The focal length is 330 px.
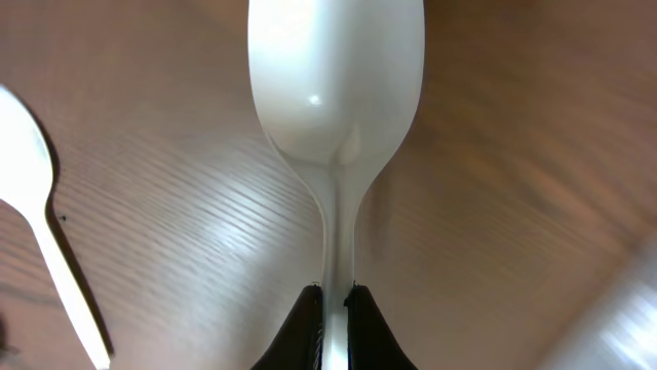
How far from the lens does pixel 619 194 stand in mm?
194

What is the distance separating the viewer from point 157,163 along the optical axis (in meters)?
0.177

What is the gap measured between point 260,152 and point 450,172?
105 millimetres

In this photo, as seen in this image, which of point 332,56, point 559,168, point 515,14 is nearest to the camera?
point 332,56

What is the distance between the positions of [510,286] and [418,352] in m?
0.073

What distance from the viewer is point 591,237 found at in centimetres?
20.1

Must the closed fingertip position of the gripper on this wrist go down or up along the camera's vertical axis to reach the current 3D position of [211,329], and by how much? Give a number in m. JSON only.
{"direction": "down", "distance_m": 0.056}

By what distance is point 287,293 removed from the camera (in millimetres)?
202

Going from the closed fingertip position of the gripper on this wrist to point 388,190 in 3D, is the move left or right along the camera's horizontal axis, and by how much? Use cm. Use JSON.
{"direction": "right", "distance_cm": 3.3}

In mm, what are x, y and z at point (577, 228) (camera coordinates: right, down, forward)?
(148, 26, 199)

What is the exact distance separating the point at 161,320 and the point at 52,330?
0.219 ft

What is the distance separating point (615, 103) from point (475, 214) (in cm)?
9.4

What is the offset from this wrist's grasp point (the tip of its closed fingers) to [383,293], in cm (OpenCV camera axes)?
(3.3, 3.3, 11.0)

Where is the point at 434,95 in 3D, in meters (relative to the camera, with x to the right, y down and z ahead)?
(0.054, -0.047, 0.174)

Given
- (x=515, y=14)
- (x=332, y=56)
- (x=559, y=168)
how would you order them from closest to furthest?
(x=332, y=56) < (x=515, y=14) < (x=559, y=168)

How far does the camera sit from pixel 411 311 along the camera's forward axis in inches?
8.25

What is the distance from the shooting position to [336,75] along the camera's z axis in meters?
0.147

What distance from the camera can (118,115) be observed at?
0.170 metres

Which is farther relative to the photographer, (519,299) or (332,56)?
(519,299)

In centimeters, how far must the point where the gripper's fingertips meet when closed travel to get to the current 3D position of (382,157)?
8.6

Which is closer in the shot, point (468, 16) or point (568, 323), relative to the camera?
point (468, 16)

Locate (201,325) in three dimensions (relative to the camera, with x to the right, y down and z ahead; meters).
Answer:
(-0.081, 0.087, 0.206)

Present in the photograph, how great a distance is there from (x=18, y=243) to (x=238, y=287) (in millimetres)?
125

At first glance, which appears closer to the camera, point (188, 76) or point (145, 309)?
point (188, 76)

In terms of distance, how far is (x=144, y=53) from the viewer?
0.162 m

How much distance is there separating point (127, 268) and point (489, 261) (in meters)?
0.215

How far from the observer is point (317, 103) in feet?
0.491
